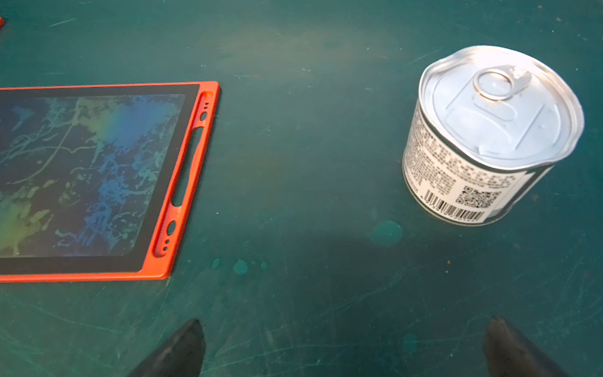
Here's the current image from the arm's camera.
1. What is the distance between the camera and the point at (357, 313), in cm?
15.7 centimetres.
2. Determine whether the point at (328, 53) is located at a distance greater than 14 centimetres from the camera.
Yes.
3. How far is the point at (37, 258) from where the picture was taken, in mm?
196 millimetres.
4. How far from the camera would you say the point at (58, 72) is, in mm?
279 millimetres.
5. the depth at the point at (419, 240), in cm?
17.0 centimetres.
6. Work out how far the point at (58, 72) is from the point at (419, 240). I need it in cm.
32.4 centimetres.
